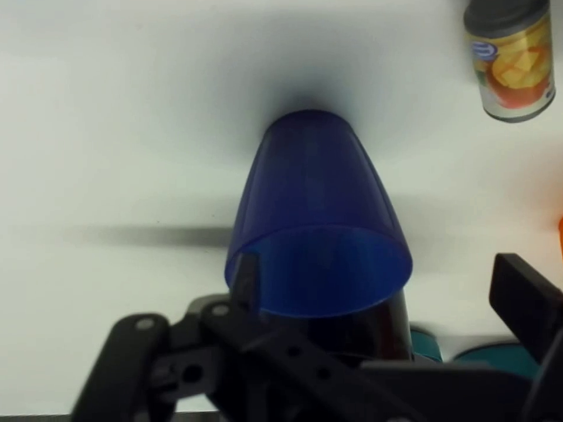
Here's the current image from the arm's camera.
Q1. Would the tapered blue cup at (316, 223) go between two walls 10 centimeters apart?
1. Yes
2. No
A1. 1.

